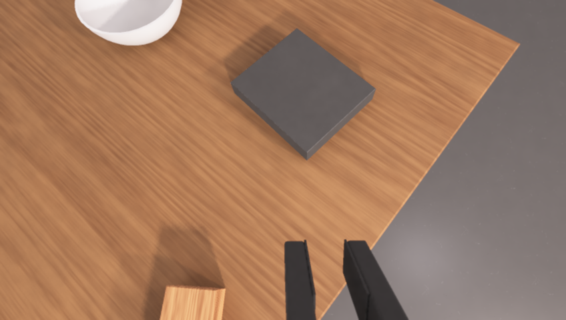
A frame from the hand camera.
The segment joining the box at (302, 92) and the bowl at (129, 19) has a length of 292 mm.
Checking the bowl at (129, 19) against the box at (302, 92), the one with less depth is the box.
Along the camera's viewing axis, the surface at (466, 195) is 1181 mm out.
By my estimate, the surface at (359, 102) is 371 mm from the camera.
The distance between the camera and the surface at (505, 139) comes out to 1246 mm.
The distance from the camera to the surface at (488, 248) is 1113 mm.
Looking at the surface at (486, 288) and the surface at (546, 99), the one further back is the surface at (546, 99).
